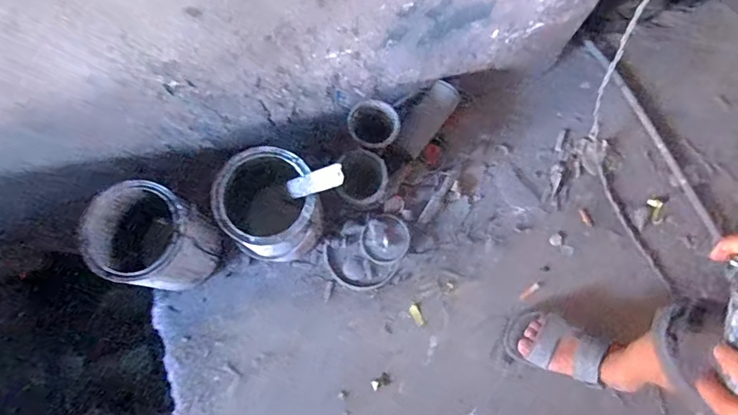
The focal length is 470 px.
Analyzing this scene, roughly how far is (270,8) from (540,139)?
2.182 feet

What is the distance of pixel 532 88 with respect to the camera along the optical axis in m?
1.065

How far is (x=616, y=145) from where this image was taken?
1029 mm

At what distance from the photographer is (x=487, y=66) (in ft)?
3.288

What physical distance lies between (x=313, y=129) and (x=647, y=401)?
2.816 feet

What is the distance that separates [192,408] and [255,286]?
257 mm

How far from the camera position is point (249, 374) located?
0.922 m

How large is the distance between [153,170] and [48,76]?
349 mm

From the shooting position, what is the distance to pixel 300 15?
64.6 cm

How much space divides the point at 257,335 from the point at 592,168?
2.560 ft

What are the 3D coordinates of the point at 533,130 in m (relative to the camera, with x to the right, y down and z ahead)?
(0.361, -0.170, 1.042)

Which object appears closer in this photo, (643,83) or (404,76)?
(404,76)

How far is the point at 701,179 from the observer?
1017mm

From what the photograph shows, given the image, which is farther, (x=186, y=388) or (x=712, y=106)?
(x=712, y=106)

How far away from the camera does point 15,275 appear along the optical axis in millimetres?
1025

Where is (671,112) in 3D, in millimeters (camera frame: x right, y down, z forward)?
(679, -213, 1063)

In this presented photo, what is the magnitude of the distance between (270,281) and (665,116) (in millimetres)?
934

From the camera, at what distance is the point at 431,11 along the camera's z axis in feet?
2.422

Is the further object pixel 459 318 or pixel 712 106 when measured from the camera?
pixel 712 106

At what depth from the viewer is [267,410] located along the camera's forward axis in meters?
0.908

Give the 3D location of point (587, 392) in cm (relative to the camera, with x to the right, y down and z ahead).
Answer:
(43.4, 36.8, 94.5)
